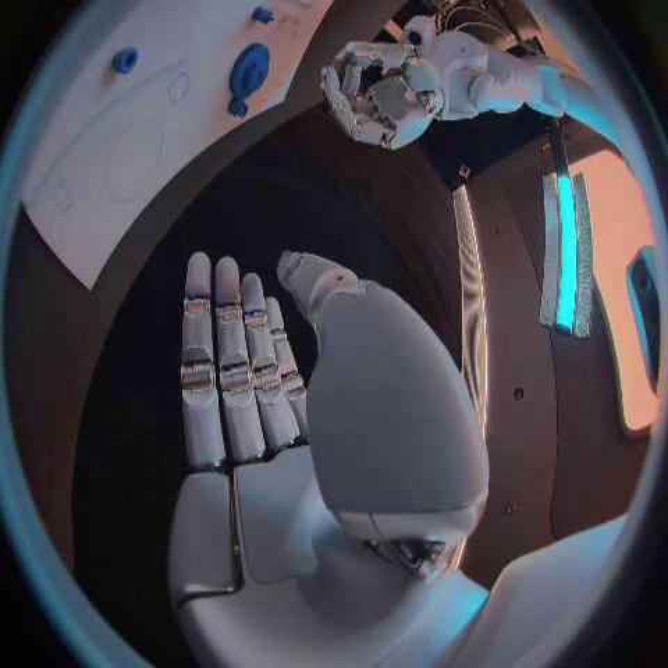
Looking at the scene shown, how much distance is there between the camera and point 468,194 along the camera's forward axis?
196.6cm

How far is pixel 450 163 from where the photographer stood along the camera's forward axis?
193.2cm

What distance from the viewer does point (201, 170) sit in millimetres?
183

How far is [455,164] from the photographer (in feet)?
6.266

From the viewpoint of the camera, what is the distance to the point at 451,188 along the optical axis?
2249mm

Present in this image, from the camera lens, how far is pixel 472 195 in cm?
188.8

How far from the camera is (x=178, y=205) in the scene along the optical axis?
181 mm

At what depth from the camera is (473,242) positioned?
5.784 ft

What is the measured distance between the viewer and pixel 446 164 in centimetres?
197.8
